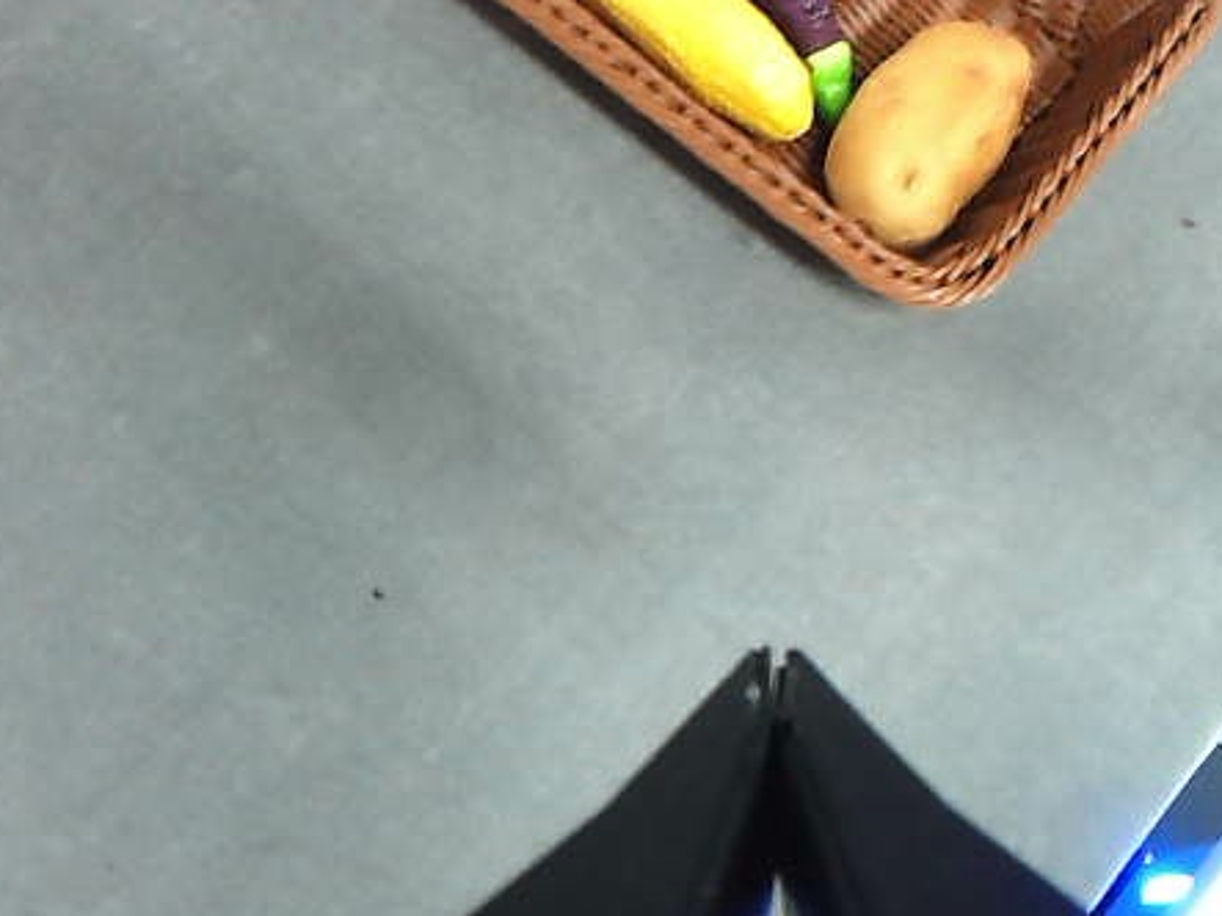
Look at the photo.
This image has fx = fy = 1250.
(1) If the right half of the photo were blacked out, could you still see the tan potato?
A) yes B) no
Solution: B
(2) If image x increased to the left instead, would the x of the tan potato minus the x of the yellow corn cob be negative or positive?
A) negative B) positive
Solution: A
